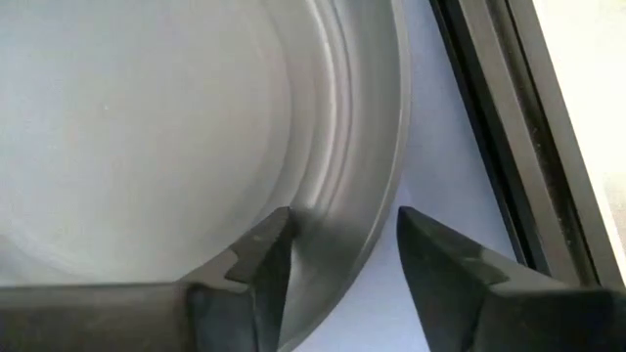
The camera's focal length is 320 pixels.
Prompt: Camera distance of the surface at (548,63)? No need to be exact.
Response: about 4 inches

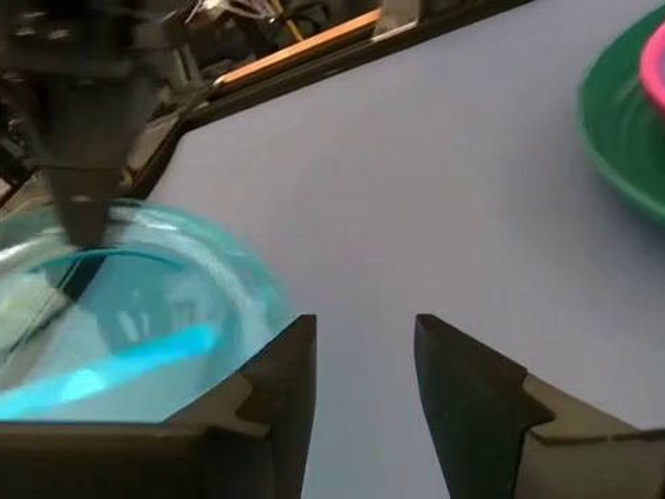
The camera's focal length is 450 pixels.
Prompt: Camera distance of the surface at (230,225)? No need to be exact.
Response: about 15 inches

